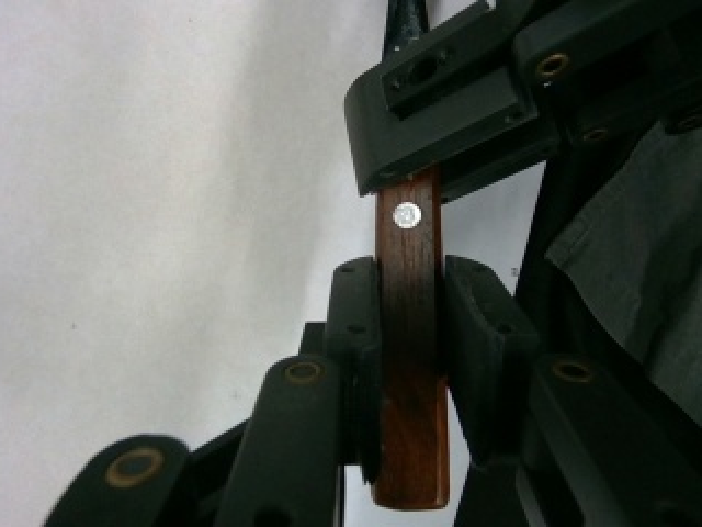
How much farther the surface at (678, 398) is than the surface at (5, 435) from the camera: 67 millimetres.
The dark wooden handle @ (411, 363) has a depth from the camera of 88 millimetres.
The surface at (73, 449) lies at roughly 160 millimetres from the camera.
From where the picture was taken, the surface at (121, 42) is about 152 millimetres away.
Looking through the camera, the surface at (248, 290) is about 162 millimetres away.
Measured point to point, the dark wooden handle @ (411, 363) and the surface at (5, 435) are 146 millimetres apart.
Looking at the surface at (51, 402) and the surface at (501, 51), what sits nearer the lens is the surface at (501, 51).
